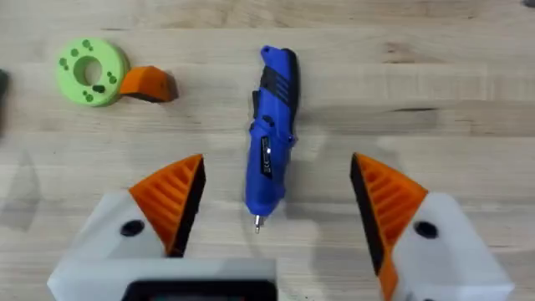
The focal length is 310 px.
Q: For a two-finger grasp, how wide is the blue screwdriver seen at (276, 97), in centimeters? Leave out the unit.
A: 5.2
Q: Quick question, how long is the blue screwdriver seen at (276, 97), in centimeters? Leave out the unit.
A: 20.0
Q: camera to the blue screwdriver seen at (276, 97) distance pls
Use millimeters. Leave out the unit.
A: 357
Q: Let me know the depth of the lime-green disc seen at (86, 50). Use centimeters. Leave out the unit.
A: 38.5
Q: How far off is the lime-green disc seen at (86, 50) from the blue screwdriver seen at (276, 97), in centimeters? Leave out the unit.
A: 24.8
